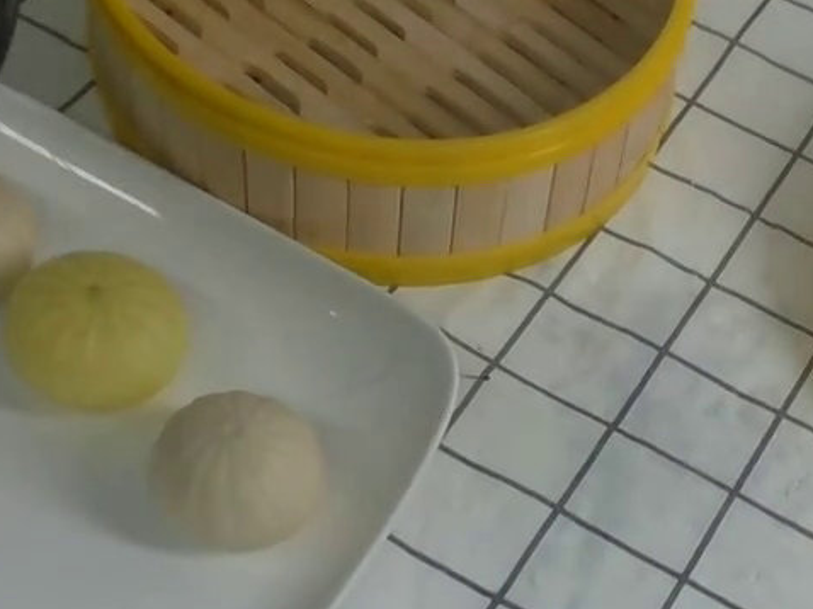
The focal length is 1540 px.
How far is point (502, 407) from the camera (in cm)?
54.0
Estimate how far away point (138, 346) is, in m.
0.49
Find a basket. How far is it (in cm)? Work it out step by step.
Location: (388, 55)
Endpoints: (97, 87), (672, 87)
Size in the image = 672 - 97 = 575 px
True size ≈ 20.5 cm
Distance from the camera = focal length × true size / size in the image = 1540 × 20.5 / 575 = 54.9 cm
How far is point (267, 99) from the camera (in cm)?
56.2
